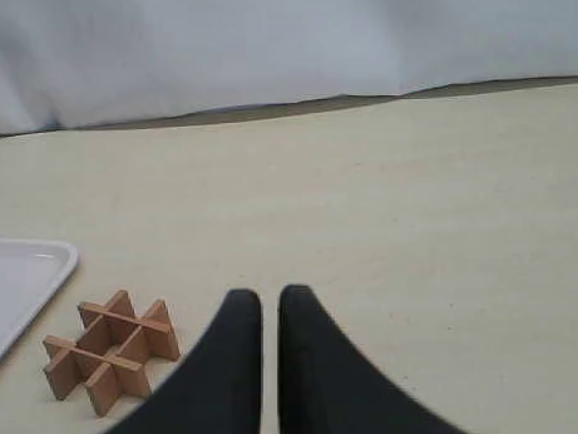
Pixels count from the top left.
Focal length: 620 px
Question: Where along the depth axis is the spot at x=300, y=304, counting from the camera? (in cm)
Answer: 10.7 cm.

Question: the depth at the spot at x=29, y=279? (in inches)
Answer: 18.8 in.

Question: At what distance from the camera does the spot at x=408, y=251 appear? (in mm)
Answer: 460 mm.

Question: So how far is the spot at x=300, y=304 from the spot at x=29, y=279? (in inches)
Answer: 16.7 in.

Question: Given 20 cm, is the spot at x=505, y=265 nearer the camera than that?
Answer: No.

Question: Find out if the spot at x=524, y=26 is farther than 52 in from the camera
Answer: No.

